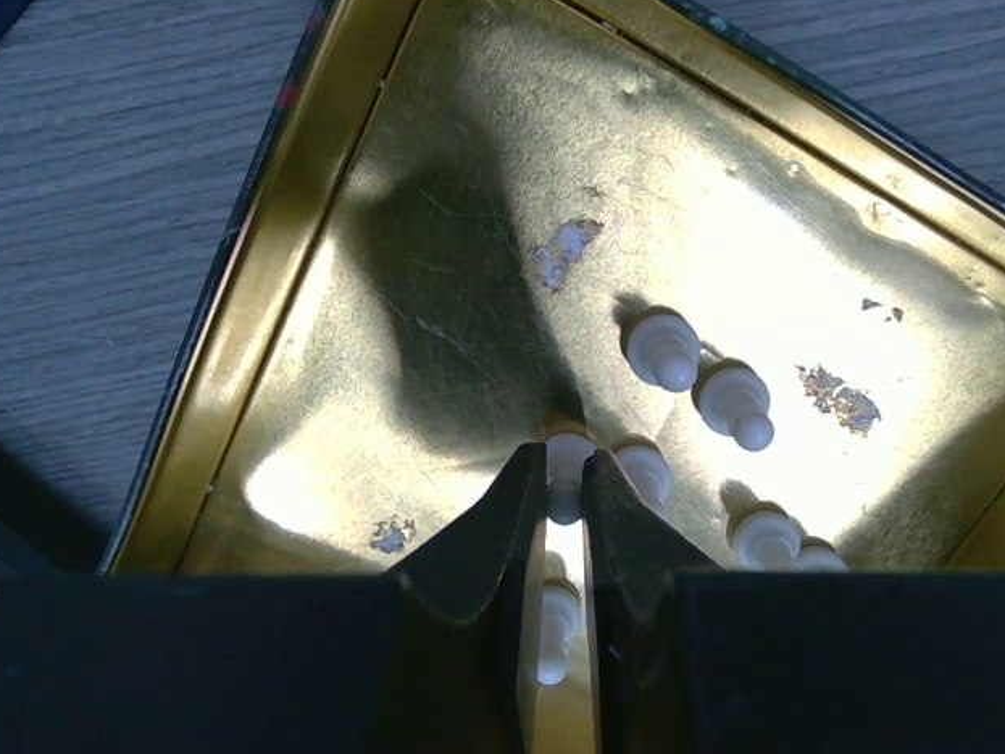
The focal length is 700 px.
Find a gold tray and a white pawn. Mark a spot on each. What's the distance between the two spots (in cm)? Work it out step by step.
Gold tray: pixel (515, 107), depth ≈ 14.0 cm
White pawn: pixel (733, 394), depth ≈ 15.4 cm
Gap across the image ≈ 7.5 cm
Depth gap = 15.4 - 14.0 = 1.4 cm
Straight-line distance = √(gap across the image² + depth gap²) = √(7.5² + 1.4²) = 7.6 cm
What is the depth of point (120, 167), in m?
0.145
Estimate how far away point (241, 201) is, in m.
0.143
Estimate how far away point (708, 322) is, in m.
0.155
